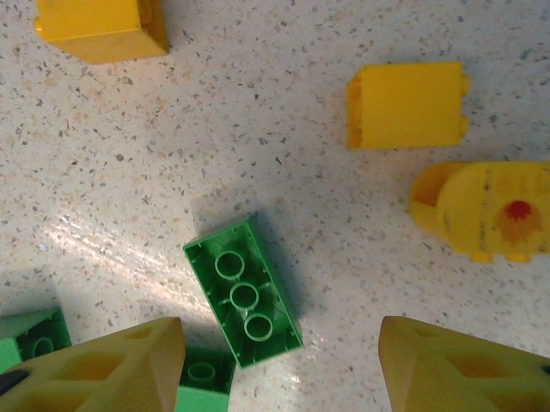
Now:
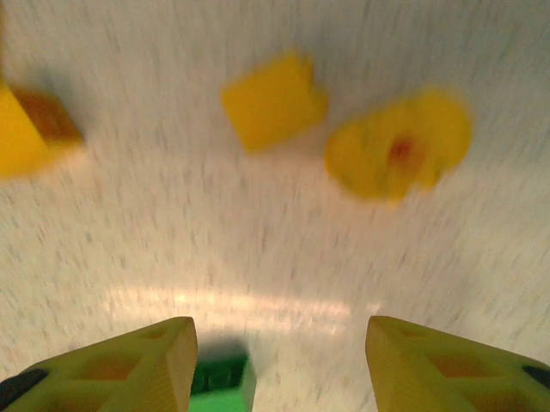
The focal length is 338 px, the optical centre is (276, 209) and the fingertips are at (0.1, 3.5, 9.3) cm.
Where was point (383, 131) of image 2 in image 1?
[508, 185]
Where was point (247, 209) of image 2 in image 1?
[310, 205]
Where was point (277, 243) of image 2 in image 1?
[324, 251]
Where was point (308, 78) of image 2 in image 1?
[461, 98]
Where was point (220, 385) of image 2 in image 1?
[203, 380]
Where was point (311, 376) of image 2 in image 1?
[299, 396]
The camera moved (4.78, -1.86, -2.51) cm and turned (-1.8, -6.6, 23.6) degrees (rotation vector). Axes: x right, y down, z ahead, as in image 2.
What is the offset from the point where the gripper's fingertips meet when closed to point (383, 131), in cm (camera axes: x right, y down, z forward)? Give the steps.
In image 1: (508, 185)
Lens distortion: small
Without the rotation = (508, 185) rotated by (1.8, 6.6, -23.6) degrees = (536, 64)
Shift in x = 536 - 383 = 153 px
Pixels from centre = 536 - 276 = 260 px
Depth = (focal length * move right - pixels from centre * move ahead) / shift = (338 * 4.78 - 260 * (-2.51)) / 153 = (1615.64 - (-652.6)) / 153 = 2268.24 / 153 = 14.8 cm
Right of the camera = (x - centre x) * depth / focal length = (383 - 276) * 14.8 / 338 = 4.7 cm
Down from the camera = (y - centre y) * depth / focal length = (131 - 209) * 14.8 / 338 = -3.4 cm
Offset = (right, down, depth) - fingertips = (4.7, -3.4, 14.8) - (0.1, 3.5, 9.3) = (4.6, -6.9, 5.5) cm
Is that point where the fingertips would close? no
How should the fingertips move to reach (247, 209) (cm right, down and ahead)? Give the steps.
In image 1: (310, 205)
Lens distortion: small
Without the rotation = (310, 205) rotated by (1.8, 6.6, -23.6) degrees = (342, 173)
Shift in x = 342 - 247 = 95 px
Pixels from centre = 342 - 276 = 66 px
Depth = (focal length * move right - pixels from centre * move ahead) / shift = (338 * 4.78 - 66 * (-2.51)) / 95 = (1615.64 - (-165.66)) / 95 = 1781.3 / 95 = 18.8 cm
Right of the camera = (x - centre x) * depth / focal length = (247 - 276) * 18.8 / 338 = -1.6 cm
Down from the camera = (y - centre y) * depth / focal length = (209 - 209) * 18.8 / 338 = 0.0 cm
Offset = (right, down, depth) - fingertips = (-1.6, 0.0, 18.8) - (0.1, 3.5, 9.3) = (-1.7, -3.5, 9.5) cm
Is that point where the fingertips would close? no
